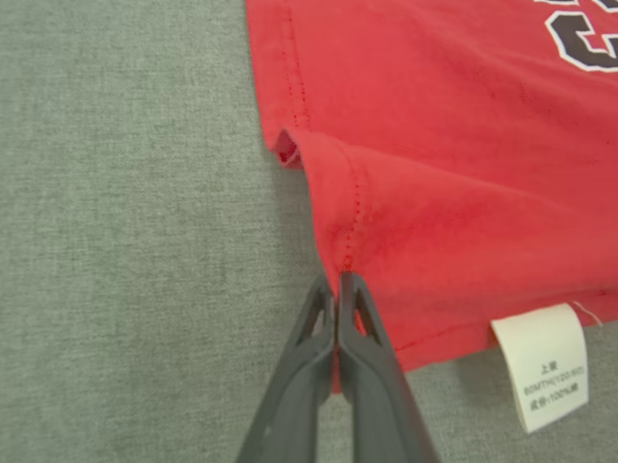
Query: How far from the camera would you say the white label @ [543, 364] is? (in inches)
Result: 4.2
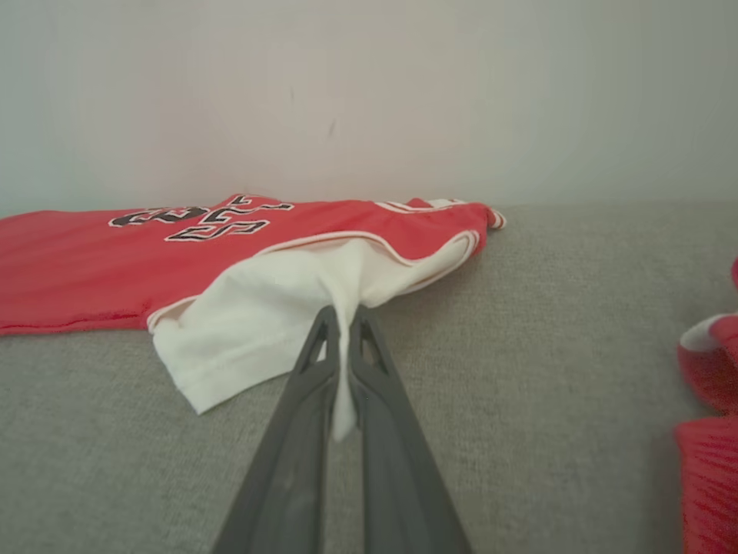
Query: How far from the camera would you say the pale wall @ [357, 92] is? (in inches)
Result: 12.7
